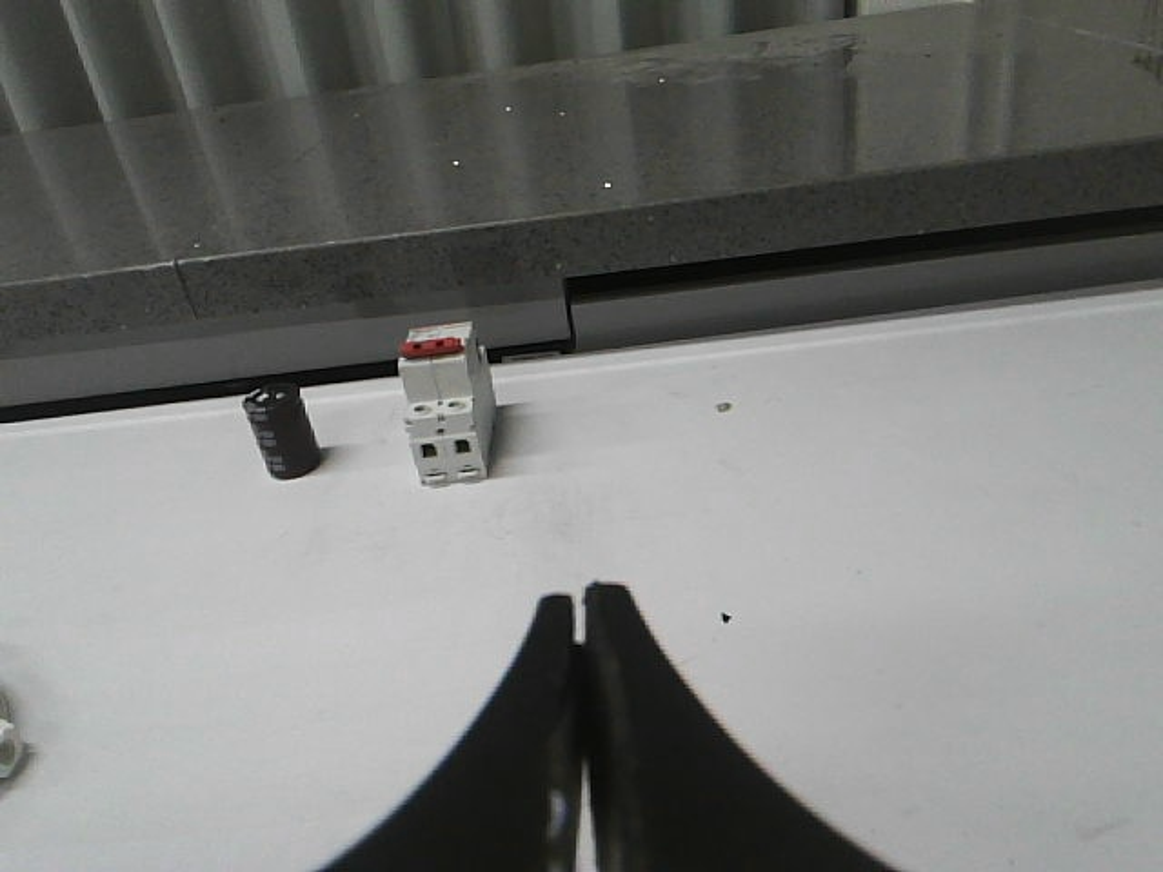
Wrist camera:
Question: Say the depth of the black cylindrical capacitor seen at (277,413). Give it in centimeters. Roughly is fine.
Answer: Somewhere near 48 cm.

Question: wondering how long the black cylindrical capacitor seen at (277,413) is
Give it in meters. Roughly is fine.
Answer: Maybe 0.05 m.

